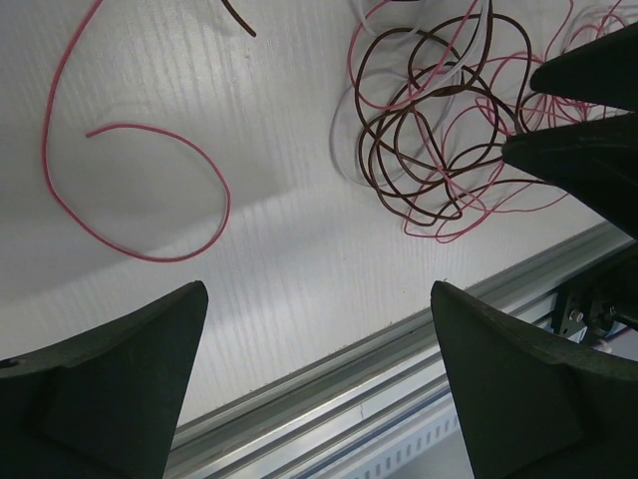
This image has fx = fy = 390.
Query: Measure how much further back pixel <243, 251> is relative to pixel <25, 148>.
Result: 5.7 centimetres
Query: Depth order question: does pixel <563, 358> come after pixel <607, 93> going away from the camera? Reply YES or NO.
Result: NO
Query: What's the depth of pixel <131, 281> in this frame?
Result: 17.5 centimetres
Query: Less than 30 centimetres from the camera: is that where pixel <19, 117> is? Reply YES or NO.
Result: YES
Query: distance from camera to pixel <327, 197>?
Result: 20.5 centimetres
